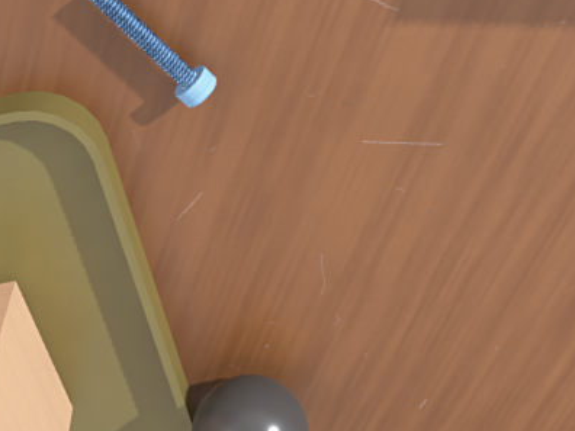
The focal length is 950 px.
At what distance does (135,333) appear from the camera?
318 millimetres

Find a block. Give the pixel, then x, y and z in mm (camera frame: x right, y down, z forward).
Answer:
(5, 414), at (-81, 57, 271)

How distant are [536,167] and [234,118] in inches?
3.70

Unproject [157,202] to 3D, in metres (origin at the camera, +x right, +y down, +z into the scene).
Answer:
(-0.040, -0.004, 0.293)

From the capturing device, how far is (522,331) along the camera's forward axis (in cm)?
33.2

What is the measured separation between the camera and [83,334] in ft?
1.038

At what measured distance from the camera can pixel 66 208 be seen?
28.8 cm

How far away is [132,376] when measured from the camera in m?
0.328

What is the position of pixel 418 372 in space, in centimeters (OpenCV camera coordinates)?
(4.6, 5.5, 34.0)

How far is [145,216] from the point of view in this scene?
0.296 metres

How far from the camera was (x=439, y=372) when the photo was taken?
1.117 ft

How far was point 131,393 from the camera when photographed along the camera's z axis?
1.092 feet

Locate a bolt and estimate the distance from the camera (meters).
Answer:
[156, 48], 0.256 meters
